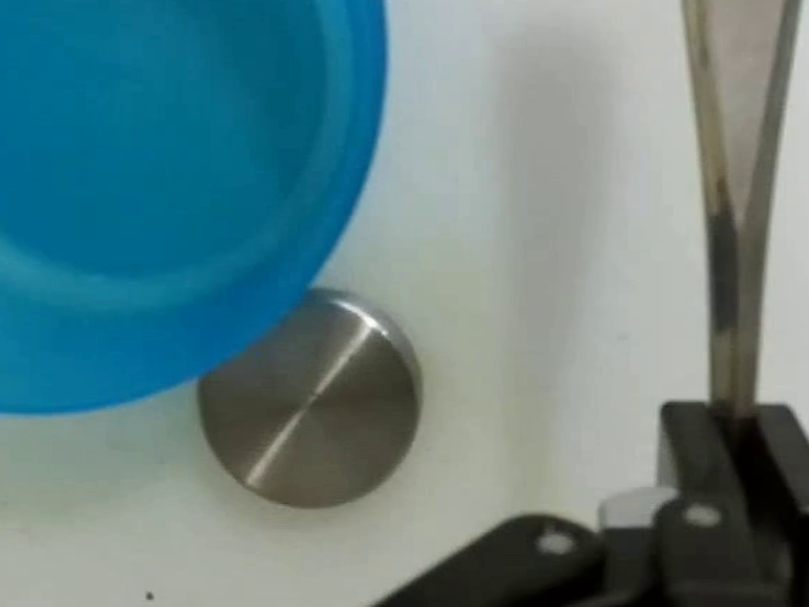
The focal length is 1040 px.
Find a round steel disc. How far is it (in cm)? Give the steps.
Pixel: (311, 403)
Opposite edges: (233, 477), (406, 338)
Apparent size = √((406 - 233)² + (477 - 338)²) = 222 px
Real size ≈ 4.5 cm
Depth = focal length · real size / apparent size = 1040 · 4.5 / 222 = 21.1 cm
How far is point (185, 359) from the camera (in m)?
0.205
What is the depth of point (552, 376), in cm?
22.2
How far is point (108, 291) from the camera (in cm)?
21.3
